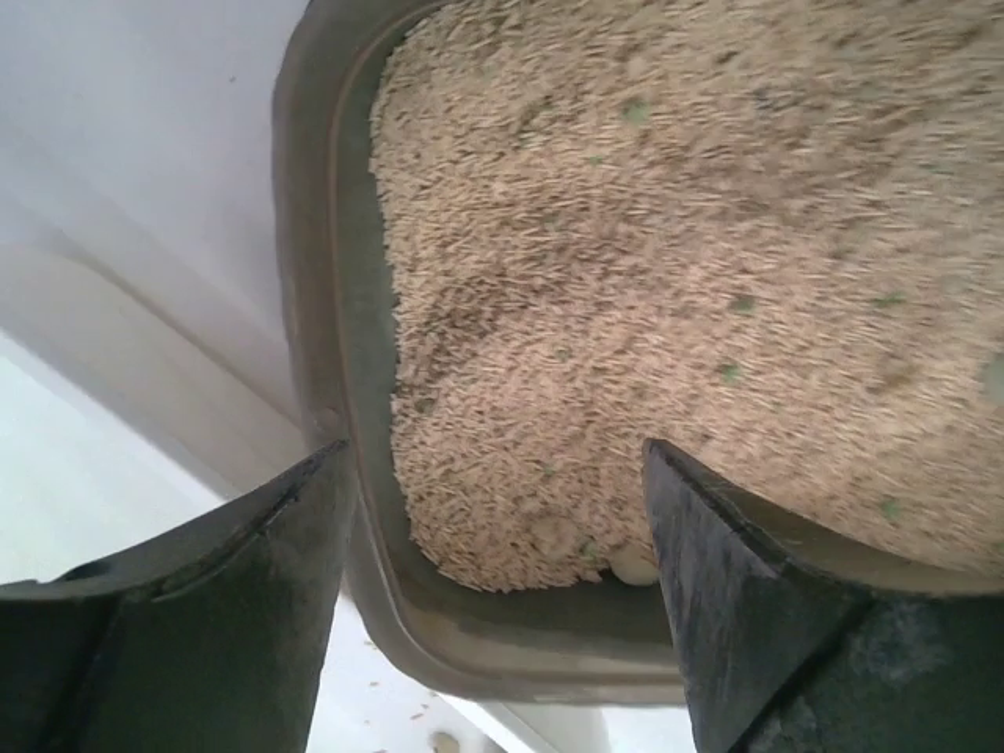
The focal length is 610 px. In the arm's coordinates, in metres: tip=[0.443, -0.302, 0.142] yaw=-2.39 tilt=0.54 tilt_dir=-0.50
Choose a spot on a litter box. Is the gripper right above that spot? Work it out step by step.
Litter box: pixel (590, 642)
Where the gripper would land: (548, 334)
Offset right in the picture ≈ 0.024 m
Offset up in the picture ≈ -0.100 m
Picture right, in the arm's axes = (cos(yaw), sin(yaw)) = (cos(-2.39), sin(-2.39)) = (-0.731, -0.683)
Picture up, in the arm's axes = (-sin(yaw), cos(yaw)) = (0.683, -0.731)
Move = offset right × picture right + offset up × picture up = 0.024 × (-0.731, -0.683) + (-0.100) × (0.683, -0.731) = (-0.086, 0.057) m
Target = tip + move = (0.443, -0.302) + (-0.086, 0.057) = (0.357, -0.245) m
Length of the move = √((-0.086)² + 0.057²) = 0.103 m
Lined up (within 0.02 m)? 0.103 ≥ 0.02, so no
